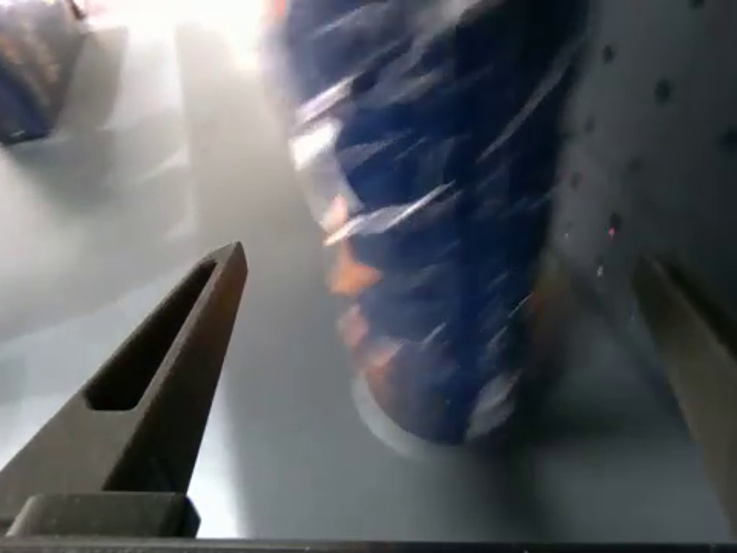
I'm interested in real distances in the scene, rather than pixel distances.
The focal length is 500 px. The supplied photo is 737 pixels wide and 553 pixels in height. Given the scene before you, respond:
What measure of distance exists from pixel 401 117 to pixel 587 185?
4.66 inches

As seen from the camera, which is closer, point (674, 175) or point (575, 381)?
point (674, 175)

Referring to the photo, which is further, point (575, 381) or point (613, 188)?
point (575, 381)

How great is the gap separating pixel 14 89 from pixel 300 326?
25.3 centimetres

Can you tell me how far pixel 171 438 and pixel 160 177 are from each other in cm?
26.9

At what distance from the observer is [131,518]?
63 mm

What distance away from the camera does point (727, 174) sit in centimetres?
12.2

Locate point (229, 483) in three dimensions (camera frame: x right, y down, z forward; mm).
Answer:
(-51, 77, 190)

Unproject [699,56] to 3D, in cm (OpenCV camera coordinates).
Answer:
(8.3, -5.5, 11.8)

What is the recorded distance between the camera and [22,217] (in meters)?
0.31

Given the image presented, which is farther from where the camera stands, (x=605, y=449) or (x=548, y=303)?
(x=548, y=303)

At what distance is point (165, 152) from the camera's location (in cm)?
33.8

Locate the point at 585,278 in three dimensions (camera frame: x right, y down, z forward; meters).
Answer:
(0.086, 0.001, 0.192)

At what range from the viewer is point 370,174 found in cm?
8.7

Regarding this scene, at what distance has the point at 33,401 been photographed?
0.22m

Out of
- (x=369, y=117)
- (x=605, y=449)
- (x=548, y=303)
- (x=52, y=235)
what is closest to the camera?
(x=369, y=117)

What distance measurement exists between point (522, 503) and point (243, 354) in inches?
5.14

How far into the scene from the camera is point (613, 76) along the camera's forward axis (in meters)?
0.14

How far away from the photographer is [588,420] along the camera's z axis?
0.605 ft

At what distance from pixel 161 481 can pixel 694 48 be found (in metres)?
0.15

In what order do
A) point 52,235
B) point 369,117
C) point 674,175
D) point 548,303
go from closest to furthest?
point 369,117 < point 674,175 < point 548,303 < point 52,235

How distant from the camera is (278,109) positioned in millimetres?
357

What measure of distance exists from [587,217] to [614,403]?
73mm
